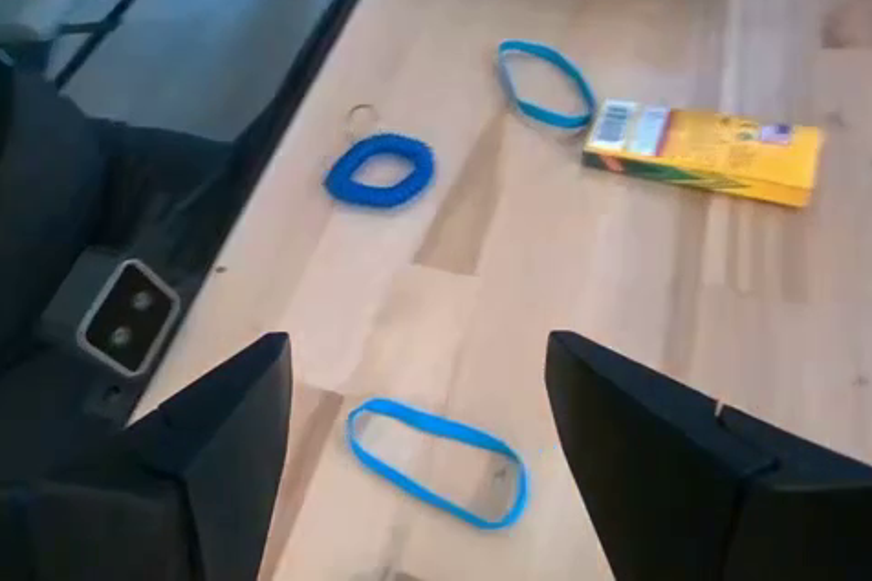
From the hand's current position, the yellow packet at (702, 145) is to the right.
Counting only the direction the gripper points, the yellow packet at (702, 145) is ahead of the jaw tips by 176 millimeters.
